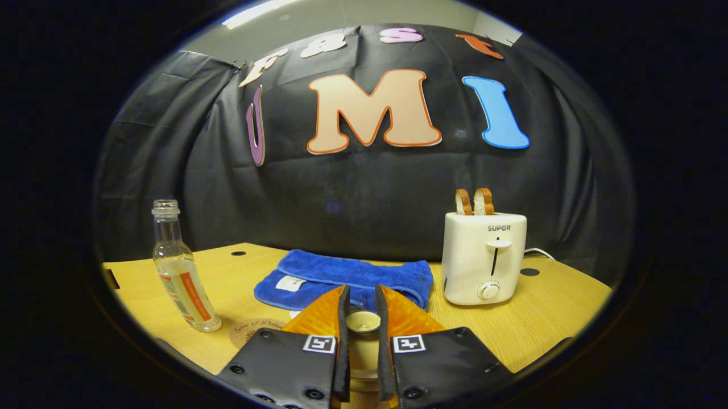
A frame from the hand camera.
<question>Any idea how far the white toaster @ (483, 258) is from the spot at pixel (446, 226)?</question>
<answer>14.7 centimeters</answer>
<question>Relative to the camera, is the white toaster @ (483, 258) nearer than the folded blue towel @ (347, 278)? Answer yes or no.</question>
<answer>Yes</answer>
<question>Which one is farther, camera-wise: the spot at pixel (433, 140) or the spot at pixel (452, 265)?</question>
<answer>The spot at pixel (433, 140)</answer>
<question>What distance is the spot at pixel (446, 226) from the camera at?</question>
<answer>36.0 centimeters</answer>
